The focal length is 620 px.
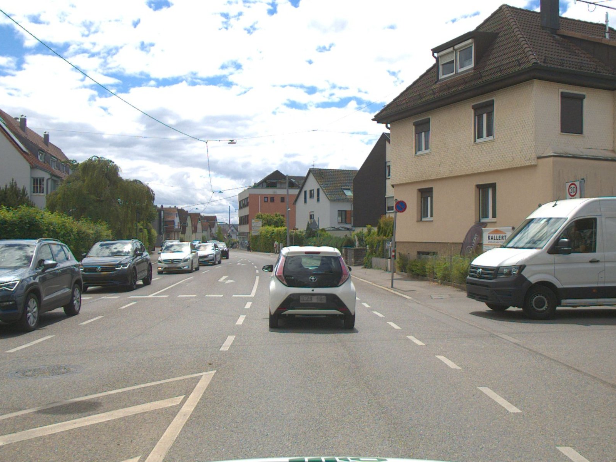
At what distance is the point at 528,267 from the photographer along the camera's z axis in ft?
42.6

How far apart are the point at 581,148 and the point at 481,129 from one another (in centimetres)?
368

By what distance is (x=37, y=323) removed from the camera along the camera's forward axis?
36.4 feet

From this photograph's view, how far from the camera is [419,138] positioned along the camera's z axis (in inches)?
1080

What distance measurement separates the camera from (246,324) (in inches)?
455

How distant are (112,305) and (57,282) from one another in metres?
3.21

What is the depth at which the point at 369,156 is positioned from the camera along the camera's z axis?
55.8 m

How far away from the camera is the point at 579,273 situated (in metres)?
13.1

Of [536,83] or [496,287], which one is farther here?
[536,83]

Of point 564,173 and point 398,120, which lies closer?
point 564,173

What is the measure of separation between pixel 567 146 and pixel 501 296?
35.3ft

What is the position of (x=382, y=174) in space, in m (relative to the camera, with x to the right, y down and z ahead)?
(6.42, -4.64, 53.85)

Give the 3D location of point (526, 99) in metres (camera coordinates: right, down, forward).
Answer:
(7.47, -4.31, 21.30)

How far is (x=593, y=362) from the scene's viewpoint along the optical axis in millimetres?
7972

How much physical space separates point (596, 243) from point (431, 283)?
362 inches

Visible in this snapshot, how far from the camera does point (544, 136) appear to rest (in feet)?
69.8

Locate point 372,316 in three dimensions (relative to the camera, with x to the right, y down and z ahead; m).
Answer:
(1.37, 1.74, 13.31)

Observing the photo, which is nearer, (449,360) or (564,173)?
(449,360)

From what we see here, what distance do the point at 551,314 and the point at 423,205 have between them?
48.6 feet

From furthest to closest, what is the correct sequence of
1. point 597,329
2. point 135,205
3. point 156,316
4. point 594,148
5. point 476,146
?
1. point 135,205
2. point 476,146
3. point 594,148
4. point 156,316
5. point 597,329

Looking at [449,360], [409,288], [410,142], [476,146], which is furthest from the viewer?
[410,142]

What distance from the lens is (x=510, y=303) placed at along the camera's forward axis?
13.0 metres

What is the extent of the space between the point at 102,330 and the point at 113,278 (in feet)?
32.7
